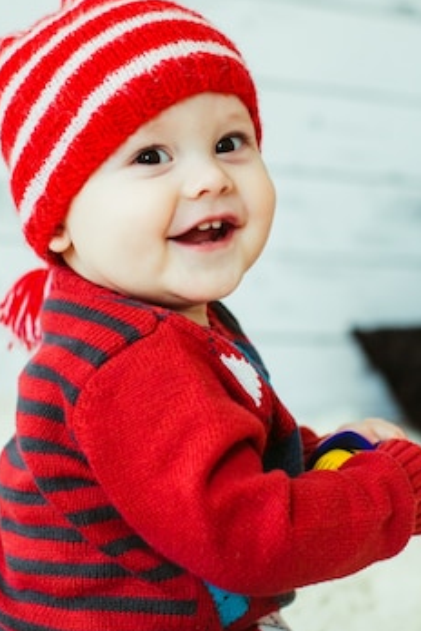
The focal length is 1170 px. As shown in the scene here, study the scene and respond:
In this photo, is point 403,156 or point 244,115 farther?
point 403,156

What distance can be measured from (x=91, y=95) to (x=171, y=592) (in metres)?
0.31

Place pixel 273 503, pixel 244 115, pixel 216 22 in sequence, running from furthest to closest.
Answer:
pixel 216 22, pixel 244 115, pixel 273 503

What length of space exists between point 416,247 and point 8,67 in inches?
57.5

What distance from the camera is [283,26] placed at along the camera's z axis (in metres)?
1.98

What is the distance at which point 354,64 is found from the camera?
2.04 metres

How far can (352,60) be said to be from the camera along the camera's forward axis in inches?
80.1

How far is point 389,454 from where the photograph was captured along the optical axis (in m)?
0.72

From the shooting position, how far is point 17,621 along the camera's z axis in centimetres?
75

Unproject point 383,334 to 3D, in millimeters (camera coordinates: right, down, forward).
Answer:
(298, 33, 2008)

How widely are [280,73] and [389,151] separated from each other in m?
0.26

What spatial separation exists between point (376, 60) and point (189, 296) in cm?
141

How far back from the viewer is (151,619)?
28.6 inches

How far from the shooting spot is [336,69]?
6.64 ft

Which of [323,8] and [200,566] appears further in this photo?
[323,8]

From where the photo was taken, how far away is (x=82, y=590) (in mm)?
725

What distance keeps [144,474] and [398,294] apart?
5.11ft

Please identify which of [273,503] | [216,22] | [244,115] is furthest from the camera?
[216,22]

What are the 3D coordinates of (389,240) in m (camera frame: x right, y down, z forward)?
(0.33, -0.14, 2.14)

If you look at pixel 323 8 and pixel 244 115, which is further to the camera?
pixel 323 8

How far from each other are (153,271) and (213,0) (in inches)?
50.7

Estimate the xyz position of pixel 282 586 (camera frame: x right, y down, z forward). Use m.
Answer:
(0.04, 0.15, 0.67)

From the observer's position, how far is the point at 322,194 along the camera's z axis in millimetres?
2066
